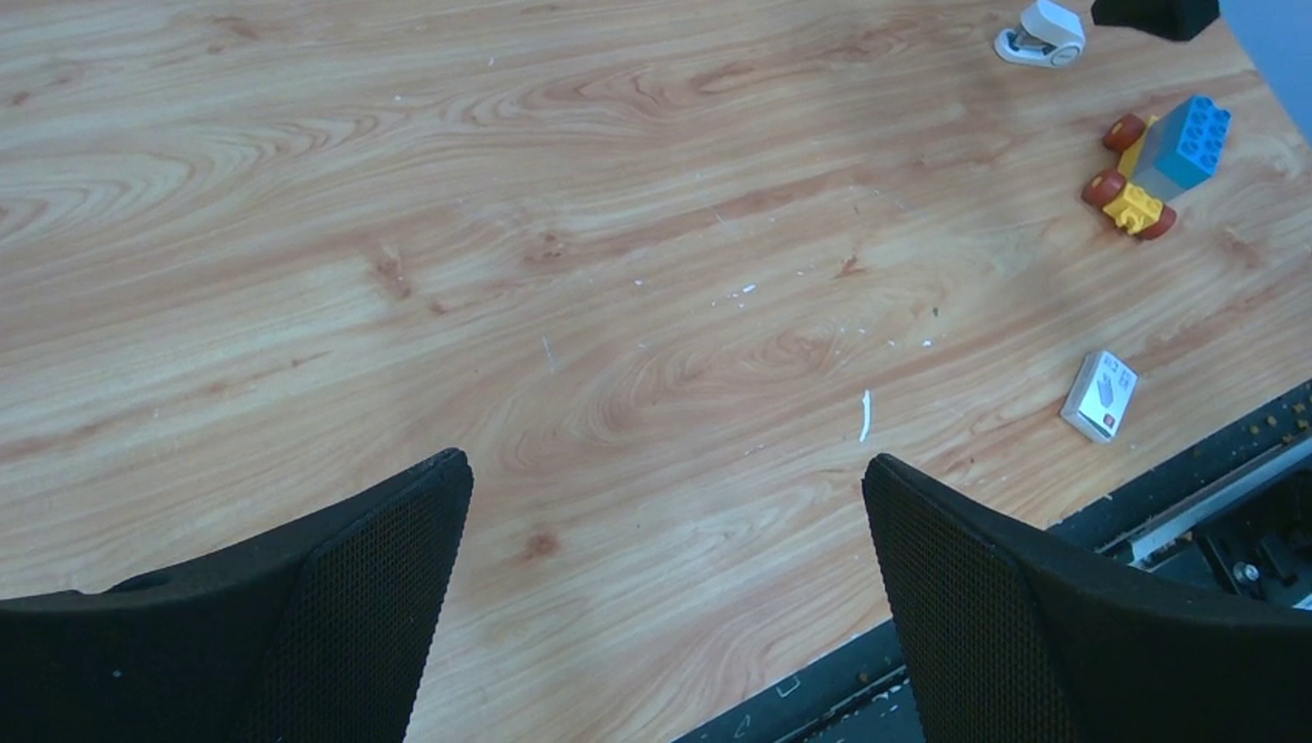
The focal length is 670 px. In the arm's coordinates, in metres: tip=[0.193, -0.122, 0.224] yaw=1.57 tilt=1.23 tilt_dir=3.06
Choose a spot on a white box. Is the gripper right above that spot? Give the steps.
White box: pixel (1100, 395)
Going straight down, the gripper lands at: (575, 549)
Offset right in the image ≈ 0.338 m
Offset up in the image ≈ 0.110 m
Image right, in the arm's axes = (cos(yaw), sin(yaw)) = (cos(1.57), sin(1.57)) = (0.001, 1.000)
Image up, in the arm's axes = (-sin(yaw), cos(yaw)) = (-1.000, 0.001)
Move = offset right * image right + offset up * image up = 0.338 * (0.001, 1.000) + 0.110 * (-1.000, 0.001) = (-0.110, 0.338) m
Goal = tip + move = (0.193, -0.122) + (-0.110, 0.338) = (0.083, 0.216) m
Length of the move = sqrt((-0.110)^2 + 0.338^2) = 0.355 m
Lined up (within 0.02 m)? 0.355 >= 0.02, so no
